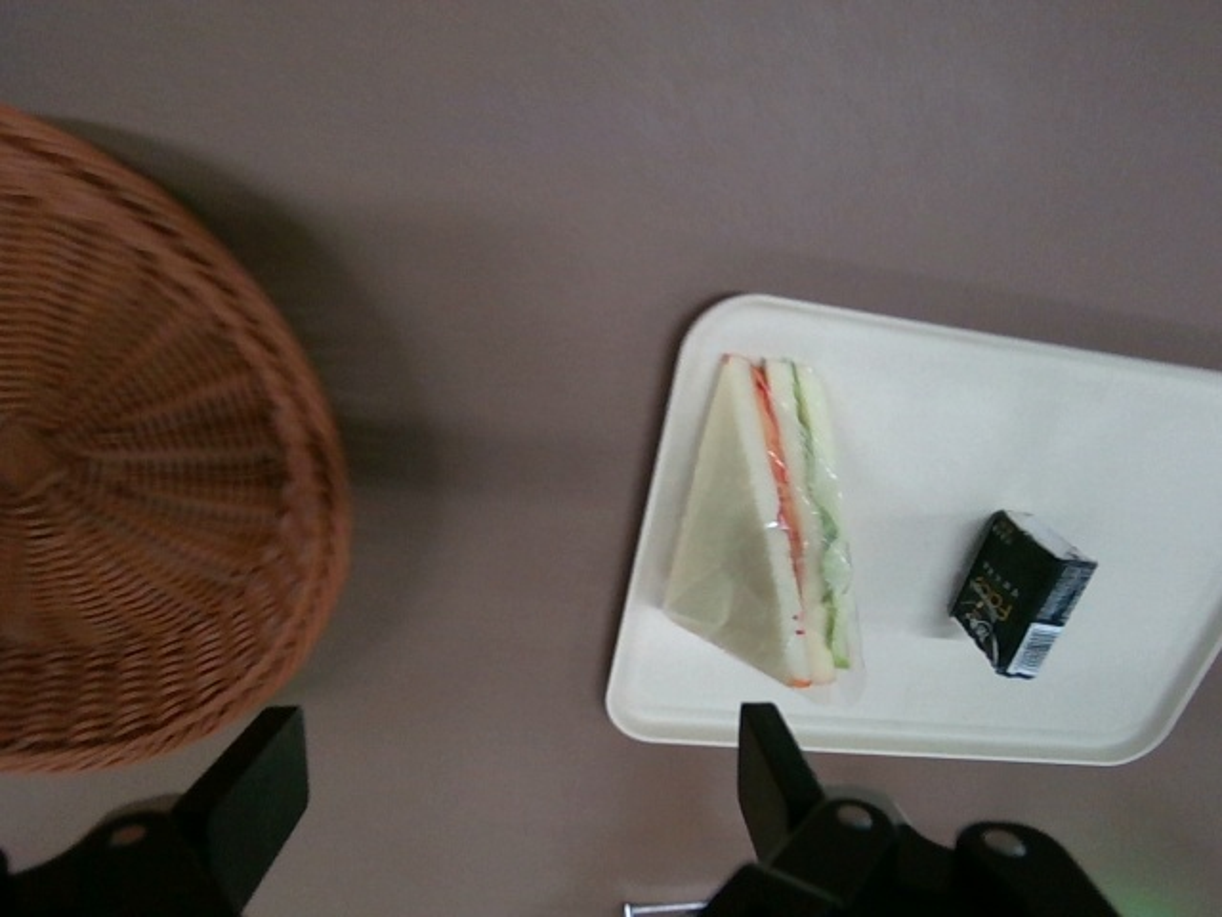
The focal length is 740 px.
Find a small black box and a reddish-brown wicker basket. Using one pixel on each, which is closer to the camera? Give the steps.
Small black box: pixel (1022, 593), depth ≈ 38.1 cm
Reddish-brown wicker basket: pixel (134, 461), depth ≈ 33.0 cm
Comparison: 33.0 < 38.1
Closer to the camera: reddish-brown wicker basket
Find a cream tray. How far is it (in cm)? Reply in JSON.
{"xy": [1127, 432], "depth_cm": 39.8}
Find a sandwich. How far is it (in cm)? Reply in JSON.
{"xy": [774, 524], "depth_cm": 32.0}
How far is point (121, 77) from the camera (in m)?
0.282
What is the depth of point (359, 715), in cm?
42.0
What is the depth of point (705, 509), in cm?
37.8
